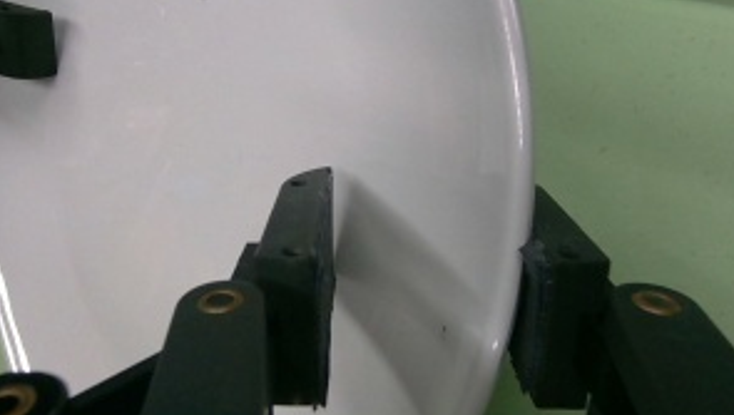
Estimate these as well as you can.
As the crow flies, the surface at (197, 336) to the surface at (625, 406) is 5.0cm.
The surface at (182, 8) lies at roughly 14.6cm from the camera.
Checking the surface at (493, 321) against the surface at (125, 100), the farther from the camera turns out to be the surface at (125, 100).
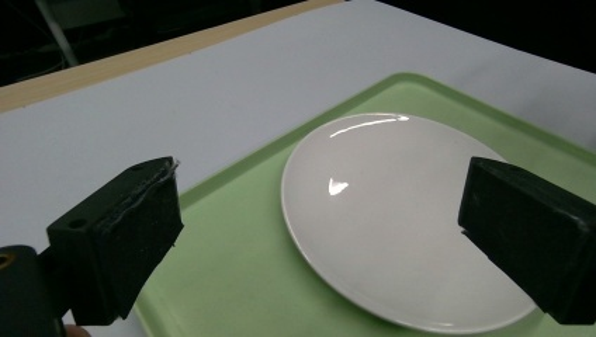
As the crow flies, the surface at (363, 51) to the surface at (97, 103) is 35.1cm.
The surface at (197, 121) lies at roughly 31.9cm from the camera.
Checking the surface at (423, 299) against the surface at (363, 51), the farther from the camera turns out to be the surface at (363, 51).
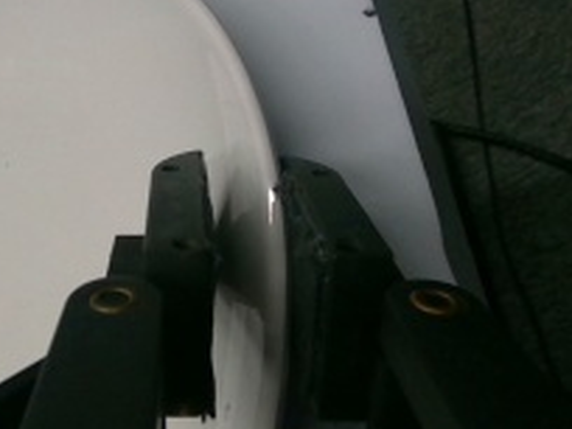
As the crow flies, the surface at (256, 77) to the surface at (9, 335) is 8.5cm.
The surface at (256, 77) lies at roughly 12.5cm from the camera.
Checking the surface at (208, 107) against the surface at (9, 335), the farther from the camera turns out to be the surface at (9, 335).
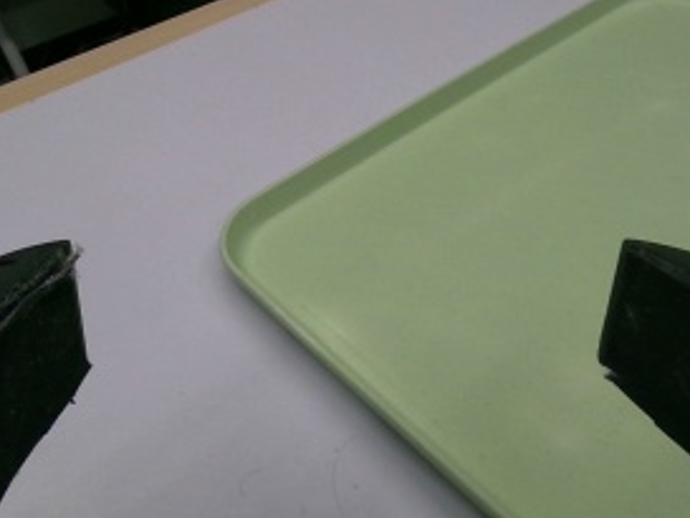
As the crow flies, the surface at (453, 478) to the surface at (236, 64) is 31.9cm.
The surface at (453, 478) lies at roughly 16.1cm from the camera.
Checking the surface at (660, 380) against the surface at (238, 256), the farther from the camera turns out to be the surface at (238, 256).
